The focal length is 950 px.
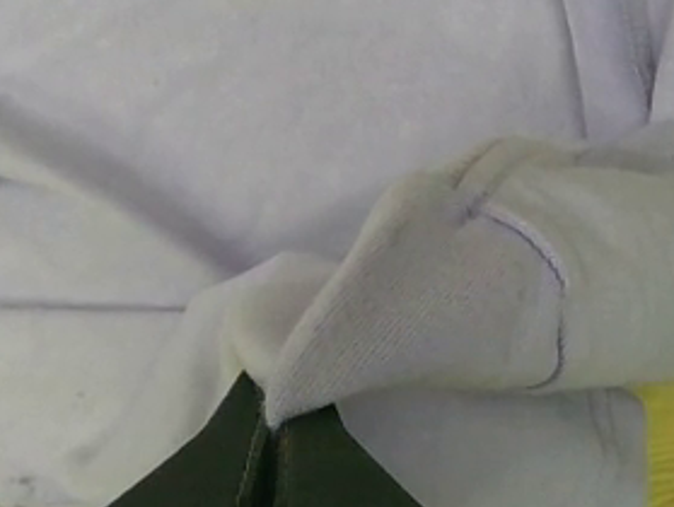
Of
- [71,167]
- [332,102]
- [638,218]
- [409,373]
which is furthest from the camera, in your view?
[71,167]

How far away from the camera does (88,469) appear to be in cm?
35.4

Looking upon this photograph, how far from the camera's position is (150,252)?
338 millimetres

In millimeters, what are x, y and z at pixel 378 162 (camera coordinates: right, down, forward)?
(13, -30, 312)

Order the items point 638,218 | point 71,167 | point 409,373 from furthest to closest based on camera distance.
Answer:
point 71,167 → point 638,218 → point 409,373

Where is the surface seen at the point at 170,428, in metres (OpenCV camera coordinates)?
(-0.059, 0.062, 0.335)

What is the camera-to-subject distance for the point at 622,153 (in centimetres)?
24.5

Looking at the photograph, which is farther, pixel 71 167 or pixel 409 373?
pixel 71 167

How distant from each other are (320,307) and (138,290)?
0.730ft

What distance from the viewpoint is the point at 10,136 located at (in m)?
0.35

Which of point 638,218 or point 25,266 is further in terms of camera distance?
point 25,266

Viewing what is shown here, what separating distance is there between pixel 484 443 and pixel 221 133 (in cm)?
18.3

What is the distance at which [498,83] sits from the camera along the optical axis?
11.76 inches

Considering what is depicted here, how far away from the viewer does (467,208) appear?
6.21 inches

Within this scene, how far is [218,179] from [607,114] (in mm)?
130

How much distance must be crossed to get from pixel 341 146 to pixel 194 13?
0.07 metres

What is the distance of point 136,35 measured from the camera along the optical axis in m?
0.33

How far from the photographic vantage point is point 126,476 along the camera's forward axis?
0.35m

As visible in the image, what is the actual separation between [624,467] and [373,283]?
0.350ft

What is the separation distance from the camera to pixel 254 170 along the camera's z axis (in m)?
0.32

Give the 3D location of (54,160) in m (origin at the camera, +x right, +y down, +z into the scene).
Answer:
(-0.103, -0.034, 0.345)

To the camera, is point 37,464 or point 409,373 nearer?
point 409,373
